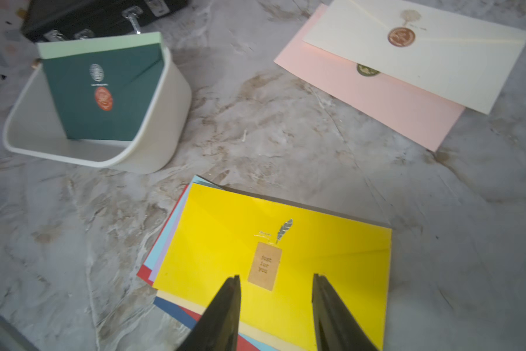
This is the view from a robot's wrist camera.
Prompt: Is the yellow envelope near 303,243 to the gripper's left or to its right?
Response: Right.

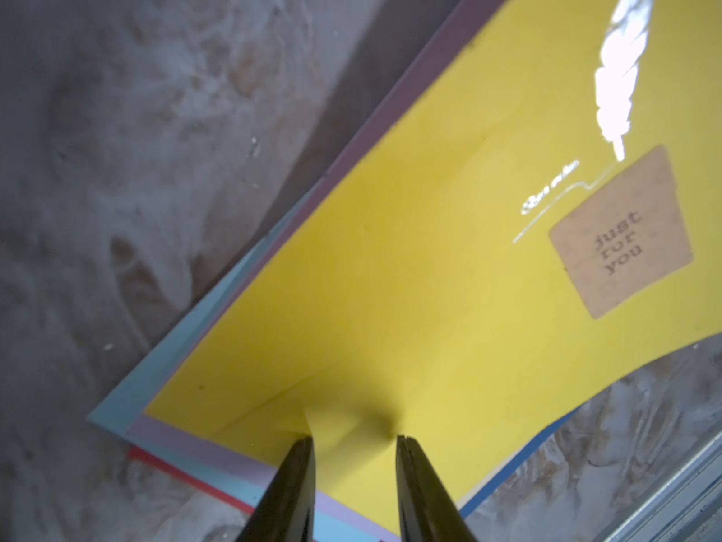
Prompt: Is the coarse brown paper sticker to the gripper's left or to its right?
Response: Right.

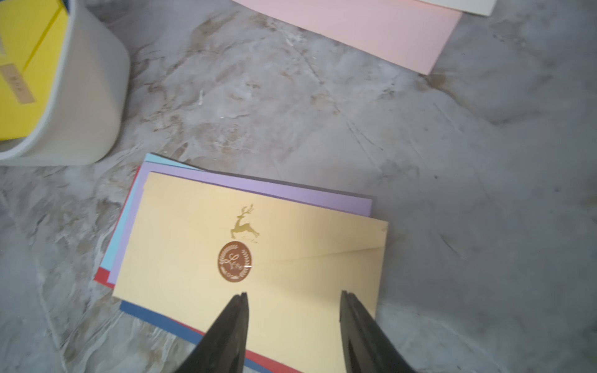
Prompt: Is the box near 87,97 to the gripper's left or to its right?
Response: Left.

